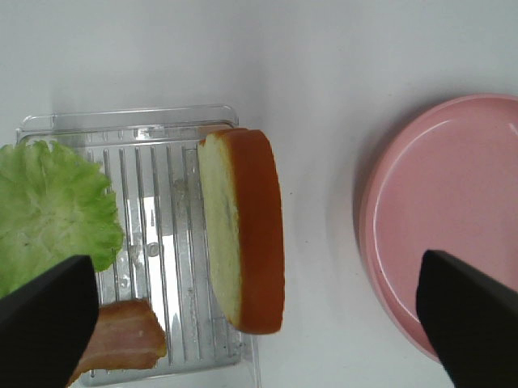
Question: Suppose the tray at pixel column 144, row 149 gets bumped rightward in the photo. Does that move it toward the centre?
Answer: yes

Question: Seen from the wrist camera, if the bacon strip at pixel column 128, row 337 were carried over to a box held by the gripper, which way would the bacon strip at pixel column 128, row 337 move, right or left?
Answer: right

